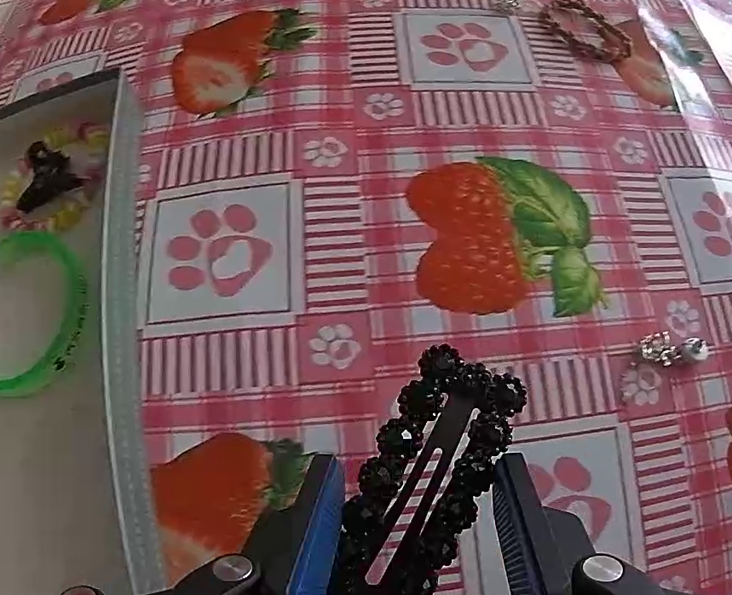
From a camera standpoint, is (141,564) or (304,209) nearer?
(141,564)

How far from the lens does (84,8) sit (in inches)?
11.89

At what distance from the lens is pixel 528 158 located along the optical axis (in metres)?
0.242

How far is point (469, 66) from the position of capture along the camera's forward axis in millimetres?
266

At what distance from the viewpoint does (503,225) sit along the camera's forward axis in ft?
0.748

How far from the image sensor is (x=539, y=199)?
0.765ft

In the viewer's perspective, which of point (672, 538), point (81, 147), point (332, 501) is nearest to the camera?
point (332, 501)

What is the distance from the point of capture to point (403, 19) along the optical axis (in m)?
0.281

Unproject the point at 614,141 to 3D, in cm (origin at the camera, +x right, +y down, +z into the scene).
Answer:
(12.9, -8.5, 24.8)

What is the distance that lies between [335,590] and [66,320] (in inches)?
6.49

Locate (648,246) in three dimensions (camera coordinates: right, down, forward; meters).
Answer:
(0.134, -0.026, 0.225)

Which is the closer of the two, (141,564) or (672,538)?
(141,564)

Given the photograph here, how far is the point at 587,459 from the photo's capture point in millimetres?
190

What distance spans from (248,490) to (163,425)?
0.044 m

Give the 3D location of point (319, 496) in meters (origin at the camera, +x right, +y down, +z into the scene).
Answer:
(-0.010, 0.039, 0.099)

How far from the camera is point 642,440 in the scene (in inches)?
7.55

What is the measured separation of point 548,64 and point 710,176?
0.366ft

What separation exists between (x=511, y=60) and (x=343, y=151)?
4.53 inches

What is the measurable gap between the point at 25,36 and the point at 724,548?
532 mm

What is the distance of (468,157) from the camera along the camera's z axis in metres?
0.243

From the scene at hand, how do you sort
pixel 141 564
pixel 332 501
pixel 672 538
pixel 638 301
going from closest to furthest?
pixel 332 501 < pixel 141 564 < pixel 672 538 < pixel 638 301

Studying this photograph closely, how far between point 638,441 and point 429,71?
21.2 cm

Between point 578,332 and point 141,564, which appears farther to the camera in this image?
point 578,332
